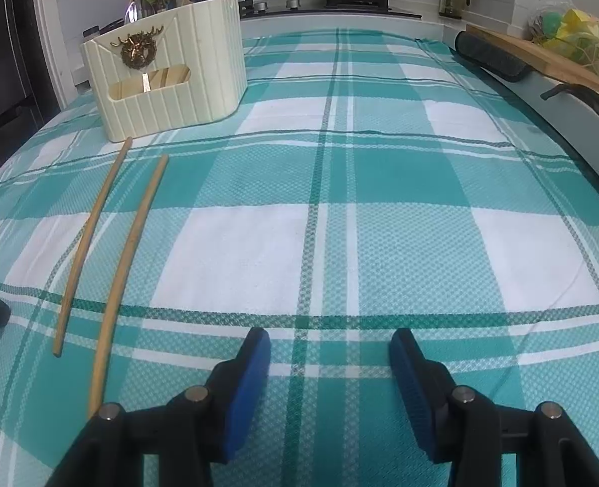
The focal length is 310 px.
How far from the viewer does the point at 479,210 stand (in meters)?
0.167

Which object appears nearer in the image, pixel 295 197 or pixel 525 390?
pixel 525 390

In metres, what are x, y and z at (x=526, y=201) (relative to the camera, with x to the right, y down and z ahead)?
(0.155, -0.030, 0.169)

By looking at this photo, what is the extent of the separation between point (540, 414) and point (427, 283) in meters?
0.086

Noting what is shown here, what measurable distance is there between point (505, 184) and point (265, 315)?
0.613ft

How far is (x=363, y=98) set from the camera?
294mm

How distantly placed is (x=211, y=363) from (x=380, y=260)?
92mm

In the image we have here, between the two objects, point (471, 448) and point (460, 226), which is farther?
point (460, 226)

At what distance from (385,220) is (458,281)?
0.054 m

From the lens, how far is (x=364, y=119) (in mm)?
256

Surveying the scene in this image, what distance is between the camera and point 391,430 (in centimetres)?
9.3

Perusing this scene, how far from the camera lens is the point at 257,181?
0.201 metres

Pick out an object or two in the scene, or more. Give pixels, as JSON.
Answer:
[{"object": "cutting board", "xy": [550, 55]}]

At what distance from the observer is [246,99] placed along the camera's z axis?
1.037ft

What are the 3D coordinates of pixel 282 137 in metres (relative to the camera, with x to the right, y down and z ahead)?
(-0.015, -0.085, 0.240)

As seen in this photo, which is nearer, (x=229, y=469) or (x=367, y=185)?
(x=229, y=469)

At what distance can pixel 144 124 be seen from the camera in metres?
0.272

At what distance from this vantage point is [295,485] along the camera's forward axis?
0.272 feet
